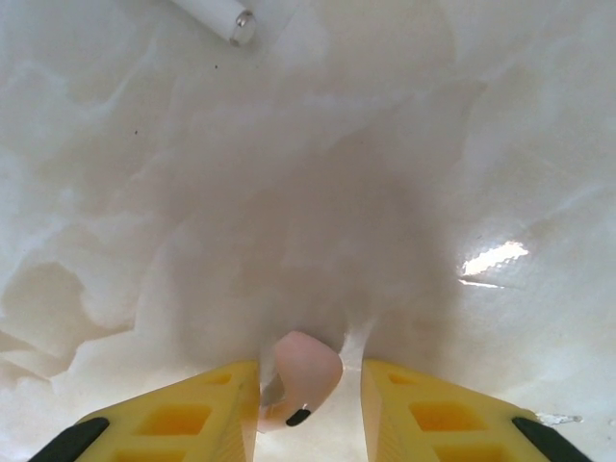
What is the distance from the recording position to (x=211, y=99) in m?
0.073

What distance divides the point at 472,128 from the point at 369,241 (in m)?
0.029

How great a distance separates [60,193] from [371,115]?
6.9 cm

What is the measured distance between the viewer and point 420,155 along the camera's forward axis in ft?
0.238

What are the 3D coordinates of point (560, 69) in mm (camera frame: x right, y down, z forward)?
(44, -29, 65)

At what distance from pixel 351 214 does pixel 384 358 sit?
0.036 m

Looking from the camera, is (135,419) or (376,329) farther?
(376,329)

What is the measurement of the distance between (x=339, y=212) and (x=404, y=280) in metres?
0.021

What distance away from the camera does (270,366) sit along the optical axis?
9.4cm

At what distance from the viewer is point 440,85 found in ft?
0.222

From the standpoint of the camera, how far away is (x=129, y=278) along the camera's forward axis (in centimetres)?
8.9

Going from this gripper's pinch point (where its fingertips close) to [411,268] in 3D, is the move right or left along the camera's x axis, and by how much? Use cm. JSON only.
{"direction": "right", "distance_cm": 2.1}

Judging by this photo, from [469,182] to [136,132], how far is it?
0.221 feet

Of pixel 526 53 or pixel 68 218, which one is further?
pixel 68 218

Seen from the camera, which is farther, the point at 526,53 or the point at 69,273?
the point at 69,273

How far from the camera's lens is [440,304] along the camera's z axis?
8.3cm

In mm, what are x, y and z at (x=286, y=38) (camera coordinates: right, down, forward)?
(-4, -35, 68)

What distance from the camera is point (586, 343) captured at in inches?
3.24

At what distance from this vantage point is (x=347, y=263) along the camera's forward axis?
8.2 centimetres

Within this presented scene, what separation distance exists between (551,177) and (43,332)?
124 mm

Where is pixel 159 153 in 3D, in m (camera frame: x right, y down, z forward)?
(-0.031, -0.017, 0.078)

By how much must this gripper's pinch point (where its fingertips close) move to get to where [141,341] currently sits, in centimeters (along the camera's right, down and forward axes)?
(-4.3, -0.8, 0.2)

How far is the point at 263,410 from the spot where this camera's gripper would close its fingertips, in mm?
15

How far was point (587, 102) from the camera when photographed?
2.60 inches
